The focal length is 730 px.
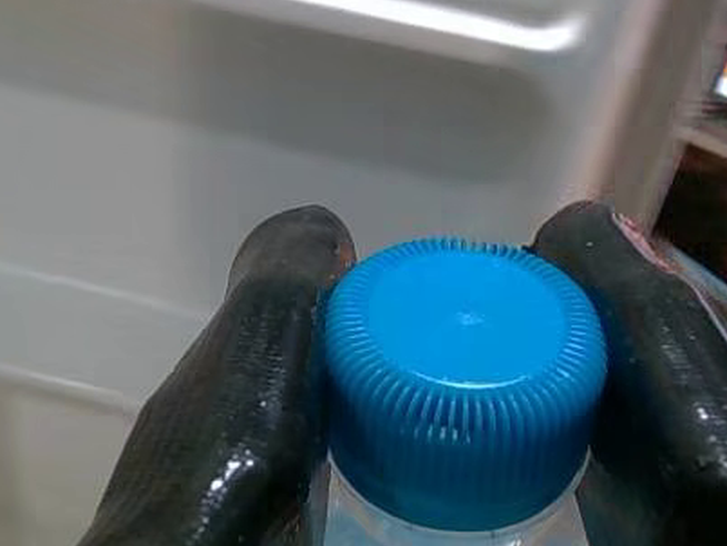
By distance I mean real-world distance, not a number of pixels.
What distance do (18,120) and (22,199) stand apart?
45 millimetres

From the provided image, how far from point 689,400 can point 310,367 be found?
0.108 ft

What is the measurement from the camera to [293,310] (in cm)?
7.3

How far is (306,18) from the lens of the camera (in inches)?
10.06

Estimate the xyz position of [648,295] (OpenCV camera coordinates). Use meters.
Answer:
(0.028, 0.002, 0.073)

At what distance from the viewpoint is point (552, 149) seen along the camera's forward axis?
0.276 metres

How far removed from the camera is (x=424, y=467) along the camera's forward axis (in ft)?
0.226

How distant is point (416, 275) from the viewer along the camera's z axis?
0.080 metres

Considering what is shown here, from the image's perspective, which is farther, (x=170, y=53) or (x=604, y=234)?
(x=170, y=53)

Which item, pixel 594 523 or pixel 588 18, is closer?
pixel 594 523

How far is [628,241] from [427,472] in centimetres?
3.7

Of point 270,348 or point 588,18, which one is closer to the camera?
point 270,348

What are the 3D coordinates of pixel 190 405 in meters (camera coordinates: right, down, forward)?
(-0.014, 0.011, 0.063)

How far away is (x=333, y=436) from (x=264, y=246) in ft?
0.078

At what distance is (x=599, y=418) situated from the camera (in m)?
0.073

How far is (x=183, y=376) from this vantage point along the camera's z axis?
0.067 meters

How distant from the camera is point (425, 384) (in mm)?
67

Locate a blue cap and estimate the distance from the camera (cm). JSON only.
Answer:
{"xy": [463, 375], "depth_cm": 6.8}
